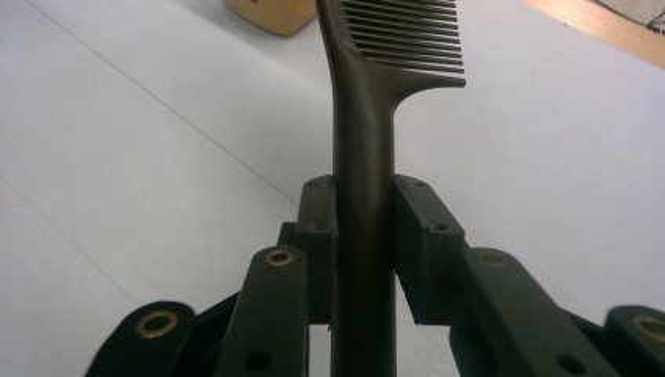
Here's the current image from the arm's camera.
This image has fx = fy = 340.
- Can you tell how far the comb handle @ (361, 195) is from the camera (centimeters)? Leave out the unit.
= 8.6
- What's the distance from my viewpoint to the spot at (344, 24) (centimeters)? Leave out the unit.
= 9.1
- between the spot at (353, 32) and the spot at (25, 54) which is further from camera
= spot at (25, 54)
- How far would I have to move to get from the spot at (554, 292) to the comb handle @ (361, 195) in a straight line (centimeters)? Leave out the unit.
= 16.9
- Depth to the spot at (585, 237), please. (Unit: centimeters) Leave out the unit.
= 21.1
